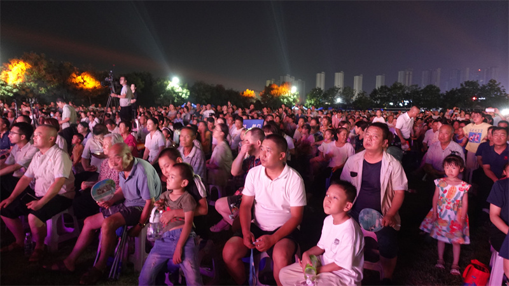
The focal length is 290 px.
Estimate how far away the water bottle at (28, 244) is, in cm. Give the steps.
Edges: (28, 232), (28, 256)
Physical size ≈ 29.1 cm
Size in pixels = 256 - 232 = 24 px
Distance from the camera = focal length × physical size / size in pixels = 290 × 29.1 / 24 = 351.6 cm
